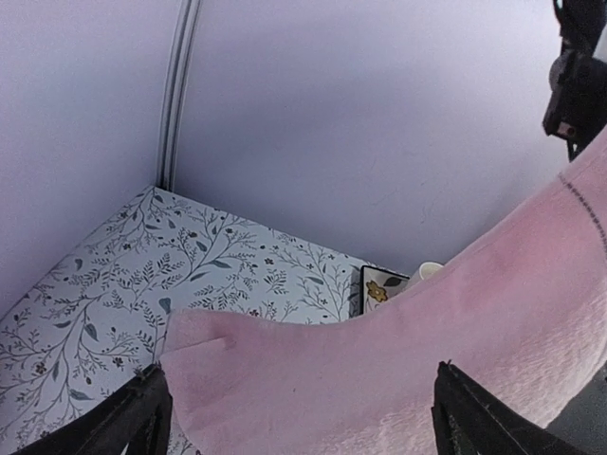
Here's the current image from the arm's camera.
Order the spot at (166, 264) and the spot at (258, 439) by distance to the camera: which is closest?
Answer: the spot at (258, 439)
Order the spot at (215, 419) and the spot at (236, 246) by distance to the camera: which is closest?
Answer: the spot at (215, 419)
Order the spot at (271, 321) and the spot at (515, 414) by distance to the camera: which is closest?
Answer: the spot at (515, 414)
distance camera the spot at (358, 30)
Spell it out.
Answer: nineteen inches
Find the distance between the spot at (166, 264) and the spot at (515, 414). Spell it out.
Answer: twenty inches
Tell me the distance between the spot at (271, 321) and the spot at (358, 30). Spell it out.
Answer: twenty inches
